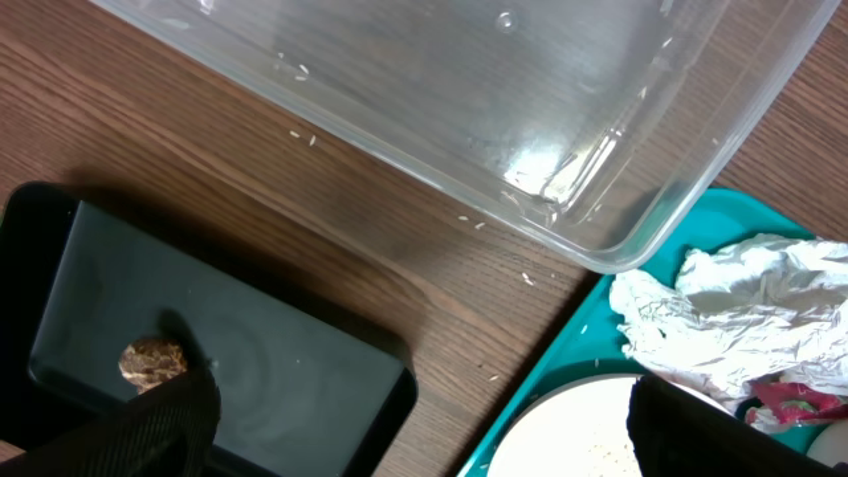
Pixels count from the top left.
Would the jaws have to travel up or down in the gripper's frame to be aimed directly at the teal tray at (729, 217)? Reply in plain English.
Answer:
For pointing at the teal tray at (729, 217), the required vertical shift in gripper coordinates is down.
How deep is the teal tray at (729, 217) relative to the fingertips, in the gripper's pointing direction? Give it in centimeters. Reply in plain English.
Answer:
Only counting the approach direction, the teal tray at (729, 217) is forward of the fingertip plane by 17.3 centimeters.
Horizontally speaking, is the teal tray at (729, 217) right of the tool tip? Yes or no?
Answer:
yes
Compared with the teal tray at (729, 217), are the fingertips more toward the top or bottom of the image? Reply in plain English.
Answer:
The fingertips are nearer the bottom of the image than the teal tray at (729, 217).
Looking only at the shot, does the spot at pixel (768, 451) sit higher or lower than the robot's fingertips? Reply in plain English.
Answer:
The spot at pixel (768, 451) is lower in the shot.
